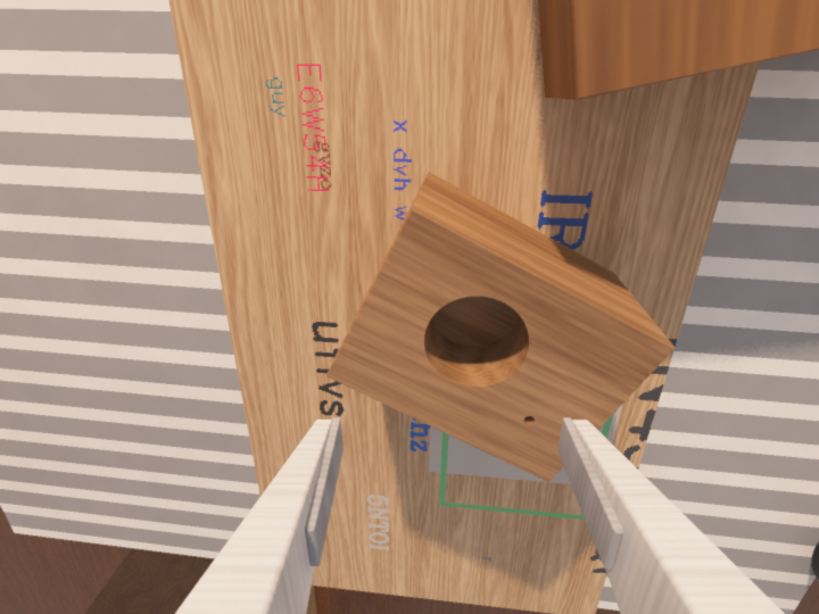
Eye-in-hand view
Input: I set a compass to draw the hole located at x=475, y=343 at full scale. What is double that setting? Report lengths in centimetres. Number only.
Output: 3.7
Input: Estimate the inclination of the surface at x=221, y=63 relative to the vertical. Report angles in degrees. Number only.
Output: 90
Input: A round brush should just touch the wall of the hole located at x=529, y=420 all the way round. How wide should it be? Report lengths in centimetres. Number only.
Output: 0.4
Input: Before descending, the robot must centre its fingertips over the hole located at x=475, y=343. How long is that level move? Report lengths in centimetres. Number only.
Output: 1.2
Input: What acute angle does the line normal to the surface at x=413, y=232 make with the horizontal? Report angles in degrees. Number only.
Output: 90
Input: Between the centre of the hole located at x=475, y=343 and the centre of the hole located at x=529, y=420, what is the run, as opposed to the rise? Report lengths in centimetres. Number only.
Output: 4.0
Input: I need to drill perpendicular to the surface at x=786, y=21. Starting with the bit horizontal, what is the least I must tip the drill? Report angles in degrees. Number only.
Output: 90
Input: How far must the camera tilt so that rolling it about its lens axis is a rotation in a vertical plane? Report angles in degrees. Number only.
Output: 64
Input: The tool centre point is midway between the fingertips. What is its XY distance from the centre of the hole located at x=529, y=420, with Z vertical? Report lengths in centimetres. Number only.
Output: 3.8
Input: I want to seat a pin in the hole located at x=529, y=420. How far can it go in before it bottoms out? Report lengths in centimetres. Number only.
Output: 0.5
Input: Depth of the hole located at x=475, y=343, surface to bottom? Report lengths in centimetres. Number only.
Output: 3.0
